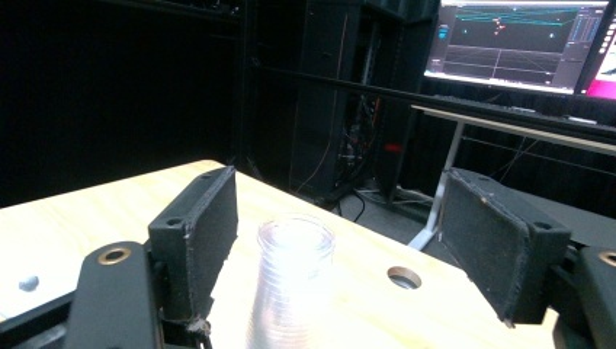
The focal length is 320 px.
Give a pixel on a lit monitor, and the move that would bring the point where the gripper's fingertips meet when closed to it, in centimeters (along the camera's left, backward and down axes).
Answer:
(507,44), offset (-85.0, -123.3, -56.3)

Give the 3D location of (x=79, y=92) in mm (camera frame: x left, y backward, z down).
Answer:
(769, -1055, -275)

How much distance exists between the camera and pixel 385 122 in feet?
7.027

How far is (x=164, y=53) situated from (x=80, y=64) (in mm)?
310

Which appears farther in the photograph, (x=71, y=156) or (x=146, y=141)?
(x=146, y=141)

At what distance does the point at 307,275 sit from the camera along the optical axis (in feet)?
0.611

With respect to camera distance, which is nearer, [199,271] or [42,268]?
[199,271]

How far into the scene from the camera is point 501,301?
0.076 meters

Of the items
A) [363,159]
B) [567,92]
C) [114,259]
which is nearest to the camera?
[114,259]

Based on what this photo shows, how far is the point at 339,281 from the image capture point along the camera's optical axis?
0.435m

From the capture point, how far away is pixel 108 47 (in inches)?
42.76

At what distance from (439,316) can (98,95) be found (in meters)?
1.240

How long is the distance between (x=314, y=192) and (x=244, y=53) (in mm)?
879

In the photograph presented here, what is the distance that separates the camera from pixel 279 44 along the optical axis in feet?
5.587

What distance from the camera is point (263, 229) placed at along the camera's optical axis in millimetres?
204

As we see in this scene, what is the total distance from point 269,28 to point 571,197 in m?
1.770

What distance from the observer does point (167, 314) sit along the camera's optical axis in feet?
0.241

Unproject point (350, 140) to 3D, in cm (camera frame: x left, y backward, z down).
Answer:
(-27.8, -203.2, -21.7)
